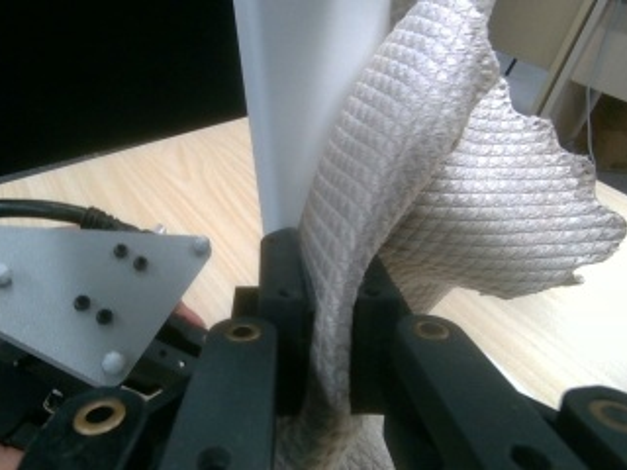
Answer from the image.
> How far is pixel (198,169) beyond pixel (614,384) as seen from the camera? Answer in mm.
The gap is 127 millimeters.
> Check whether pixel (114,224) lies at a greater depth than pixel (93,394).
Yep.
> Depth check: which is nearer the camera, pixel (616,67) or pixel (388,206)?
Closer: pixel (388,206)
